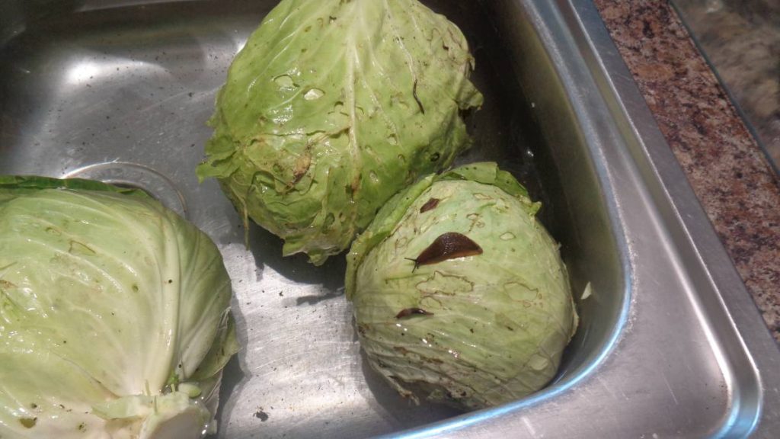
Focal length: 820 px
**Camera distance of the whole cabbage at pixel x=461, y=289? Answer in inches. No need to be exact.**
Around 20 inches.

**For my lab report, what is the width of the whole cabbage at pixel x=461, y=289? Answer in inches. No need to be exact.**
My estimate is 6 inches.

